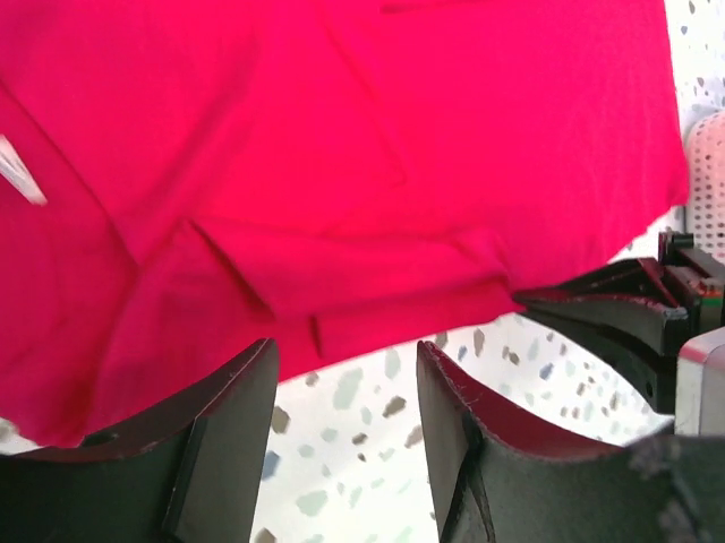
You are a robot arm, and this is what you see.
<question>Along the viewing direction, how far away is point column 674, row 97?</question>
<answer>51.3 cm from the camera.</answer>
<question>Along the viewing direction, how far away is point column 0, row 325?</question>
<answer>16.9 cm from the camera.</answer>
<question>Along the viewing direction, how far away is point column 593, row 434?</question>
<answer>43.0 cm from the camera.</answer>
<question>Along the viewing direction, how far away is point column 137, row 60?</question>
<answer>19.4 cm from the camera.</answer>
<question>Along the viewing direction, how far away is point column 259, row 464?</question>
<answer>12.1 cm from the camera.</answer>
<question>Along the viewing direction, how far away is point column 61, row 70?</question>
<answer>17.8 cm from the camera.</answer>
